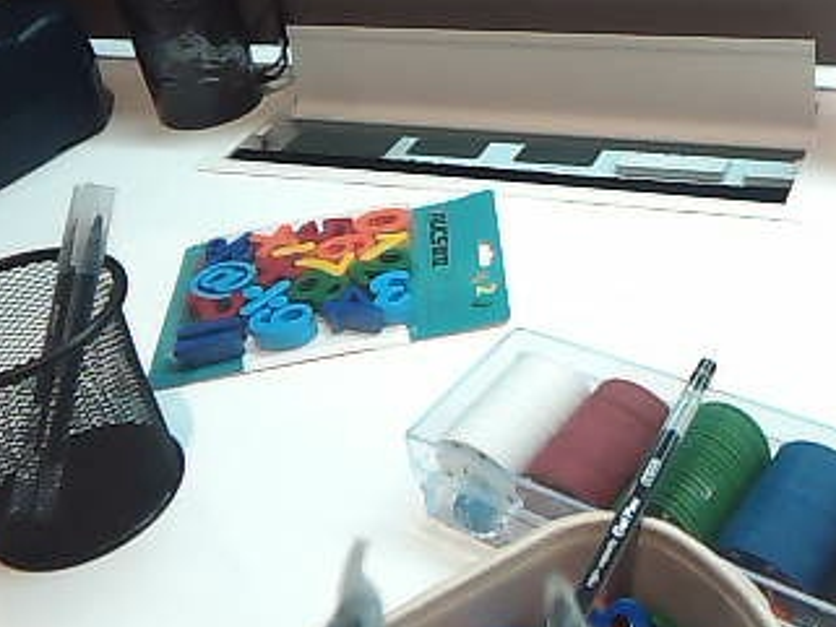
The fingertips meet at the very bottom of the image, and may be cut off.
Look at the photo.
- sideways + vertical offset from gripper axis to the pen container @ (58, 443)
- left: 19.0 cm, then down: 25.0 cm
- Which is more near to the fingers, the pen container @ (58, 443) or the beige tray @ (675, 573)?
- the beige tray
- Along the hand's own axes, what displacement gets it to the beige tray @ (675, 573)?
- right: 4.0 cm, then down: 23.4 cm, then forward: 19.4 cm
